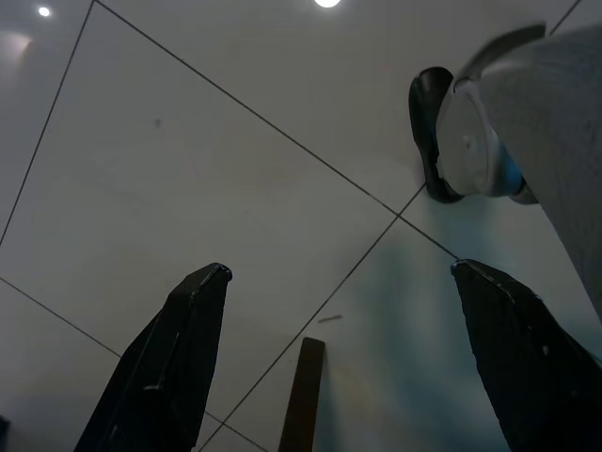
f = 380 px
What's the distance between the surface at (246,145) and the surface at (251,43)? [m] about 0.149 meters
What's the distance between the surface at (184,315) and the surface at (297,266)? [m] about 0.571 meters
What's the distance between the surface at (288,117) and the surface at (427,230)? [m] about 0.282 meters
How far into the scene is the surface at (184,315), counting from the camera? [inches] about 3.1 inches
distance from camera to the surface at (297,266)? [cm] about 64.9 centimeters
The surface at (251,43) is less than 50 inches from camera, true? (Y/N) Y
